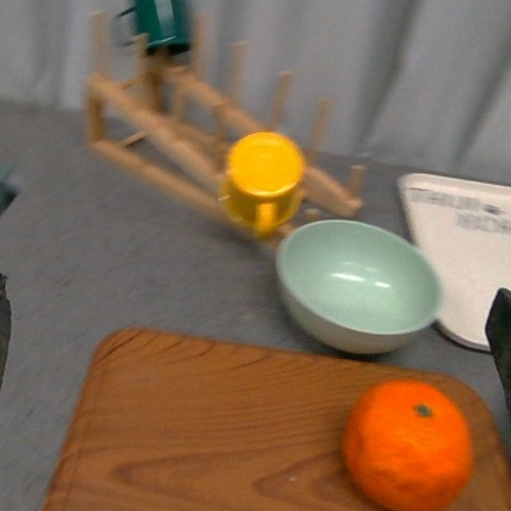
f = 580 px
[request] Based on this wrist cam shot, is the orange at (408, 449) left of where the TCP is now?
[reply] no
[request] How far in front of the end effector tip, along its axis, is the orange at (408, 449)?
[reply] 136 millimetres
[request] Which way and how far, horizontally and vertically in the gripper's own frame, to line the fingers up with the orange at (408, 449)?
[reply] 117 millimetres to the right, 230 millimetres down
